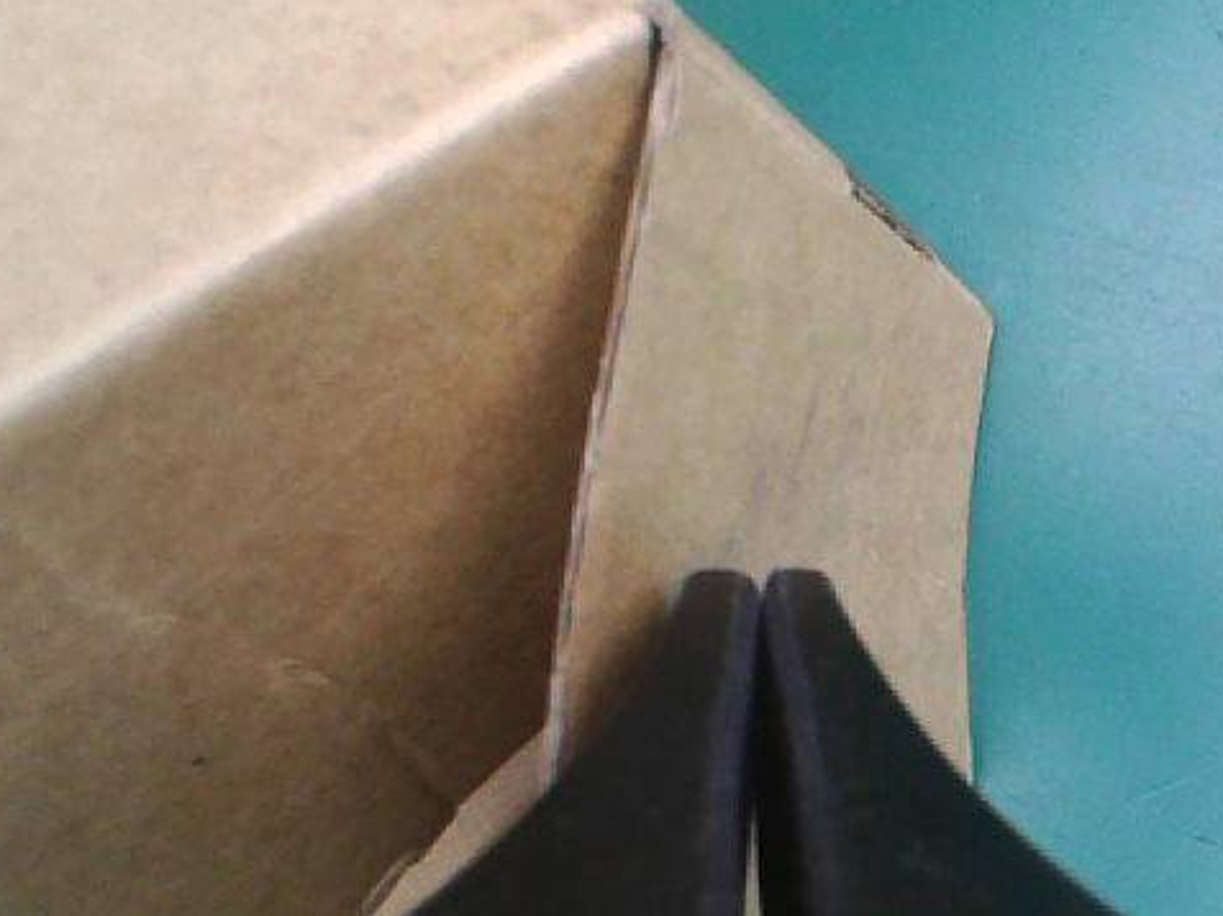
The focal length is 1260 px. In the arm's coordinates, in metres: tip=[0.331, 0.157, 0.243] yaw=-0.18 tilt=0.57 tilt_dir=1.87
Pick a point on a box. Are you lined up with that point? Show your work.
Box: at (321, 214)
Spot straight below the gripper: (947, 584)
Gap right in the image ≈ -0.021 m
Gap up in the image ≈ 0.035 m
Image right, in the arm's axes = (cos(yaw), sin(yaw)) = (cos(-0.18), sin(-0.18)) = (0.984, -0.179)
Image up, in the arm's axes = (-sin(yaw), cos(yaw)) = (0.179, 0.984)
Move = gap right · image right + gap up · image up = -0.021 · (0.984, -0.179) + 0.035 · (0.179, 0.984) = (-0.014, 0.038) m
New position = tip + move = (0.331, 0.157) + (-0.014, 0.038) = (0.317, 0.195) m
Distance to move = √((-0.014)² + 0.038²) = 0.040 m
Lined up (within 0.02 m)? 0.040 ≥ 0.02, so no
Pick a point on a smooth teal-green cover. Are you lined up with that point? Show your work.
Smooth teal-green cover: at (1193, 52)
Spot straight below the gripper: (947, 584)
Gap right in the image ≈ 0.051 m
Gap up in the image ≈ 0.115 m
Image right, in the arm's axes = (cos(yaw), sin(yaw)) = (cos(-0.18), sin(-0.18)) = (0.984, -0.179)
Image up, in the arm's axes = (-sin(yaw), cos(yaw)) = (0.179, 0.984)
Move = gap right · image right + gap up · image up = 0.051 · (0.984, -0.179) + 0.115 · (0.179, 0.984) = (0.071, 0.104) m
New position = tip + move = (0.331, 0.157) + (0.071, 0.104) = (0.402, 0.261) m
Distance to move = √(0.071² + 0.104²) = 0.126 m
Lined up (within 0.02 m)? 0.126 ≥ 0.02, so no
